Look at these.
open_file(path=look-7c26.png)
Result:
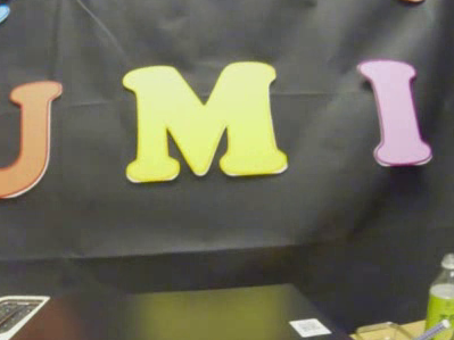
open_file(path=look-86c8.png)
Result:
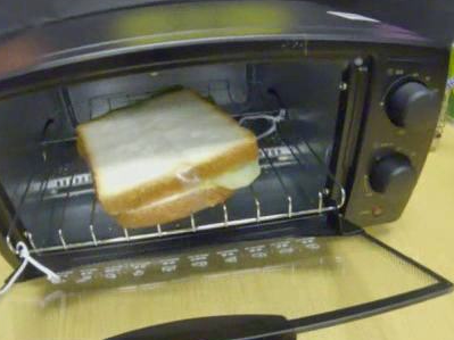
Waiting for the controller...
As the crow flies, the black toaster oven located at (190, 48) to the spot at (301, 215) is 17.8 centimeters.
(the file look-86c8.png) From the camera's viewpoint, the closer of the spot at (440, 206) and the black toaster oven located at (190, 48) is the black toaster oven located at (190, 48).
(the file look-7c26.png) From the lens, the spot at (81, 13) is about 84.8 centimeters away.
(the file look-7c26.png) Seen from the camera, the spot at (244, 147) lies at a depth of 80.0 centimeters.
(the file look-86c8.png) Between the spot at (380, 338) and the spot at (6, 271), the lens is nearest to the spot at (380, 338).
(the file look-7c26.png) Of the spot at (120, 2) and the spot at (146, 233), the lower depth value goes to the spot at (146, 233).
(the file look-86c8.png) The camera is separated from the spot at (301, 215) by 28.9 centimeters.
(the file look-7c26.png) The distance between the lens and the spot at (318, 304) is 71.3 centimeters.
